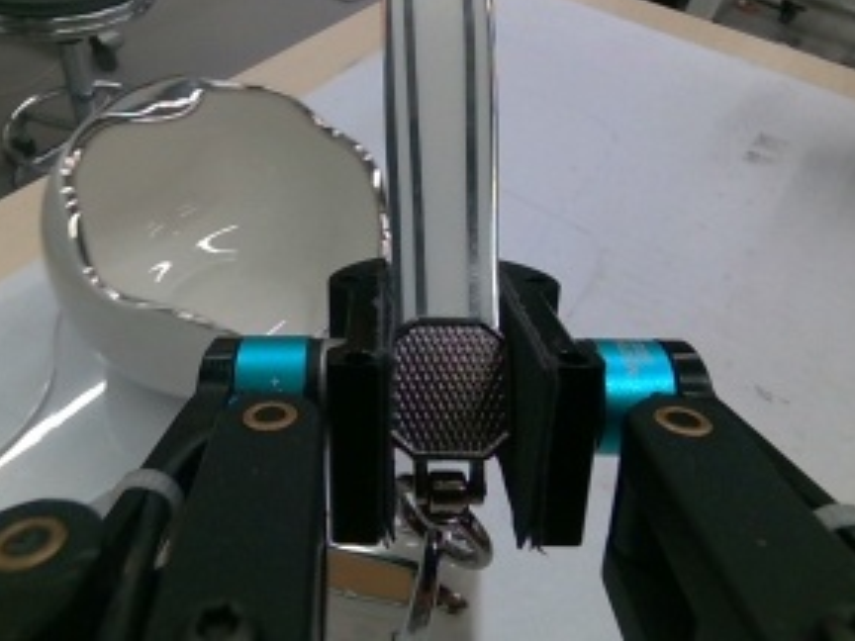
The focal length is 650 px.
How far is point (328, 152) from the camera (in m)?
0.282
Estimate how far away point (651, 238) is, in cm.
39.5
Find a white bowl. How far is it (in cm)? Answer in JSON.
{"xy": [215, 203], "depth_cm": 29.5}
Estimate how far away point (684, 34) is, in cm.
63.2
